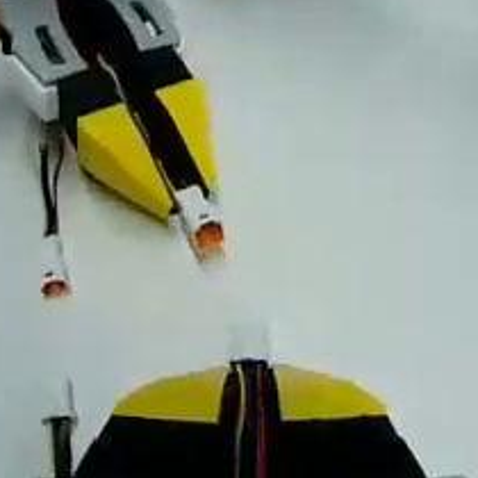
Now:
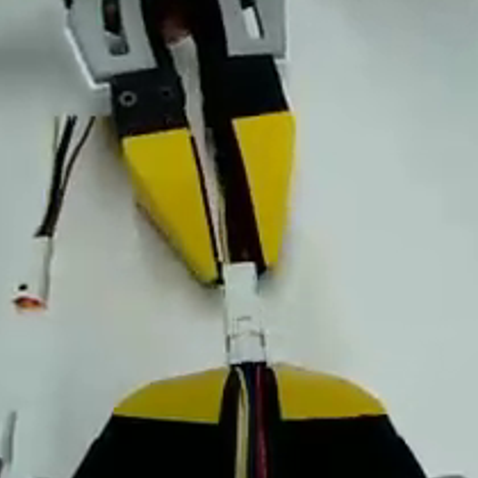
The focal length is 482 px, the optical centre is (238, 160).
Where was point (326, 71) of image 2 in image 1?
[248, 74]
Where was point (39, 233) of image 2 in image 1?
[47, 233]
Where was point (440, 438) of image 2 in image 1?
[431, 300]
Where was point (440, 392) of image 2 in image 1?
[417, 269]
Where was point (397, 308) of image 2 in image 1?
[360, 220]
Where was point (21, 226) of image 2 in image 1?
[27, 234]
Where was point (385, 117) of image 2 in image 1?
[307, 96]
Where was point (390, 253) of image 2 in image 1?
[341, 186]
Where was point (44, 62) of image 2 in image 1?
[1, 111]
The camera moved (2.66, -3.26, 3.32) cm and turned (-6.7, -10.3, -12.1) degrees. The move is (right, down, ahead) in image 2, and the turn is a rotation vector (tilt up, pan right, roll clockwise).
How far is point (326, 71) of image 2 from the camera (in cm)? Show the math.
Same point in image 1: (248, 74)
Lens distortion: small
Without the rotation = (248, 74) rotated by (6.7, 10.3, 12.1) degrees = (362, 25)
Parallax in y = 25 − 71 = -46 px
Pixels from centre = 25 − 160 = -135 px
Depth = (focal length × move down − pixels from centre × move ahead) / parallax = (482 × (-3.26) − (-135) × 3.32) / (-46) = (-1571.32 − (-448.2)) / (-46) = -1123.12 / (-46) = 24.4 cm
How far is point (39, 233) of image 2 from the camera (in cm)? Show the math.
Same point in image 1: (47, 233)
Lens distortion: too large to triangulate
Depth by eye ≈ 16.7 cm
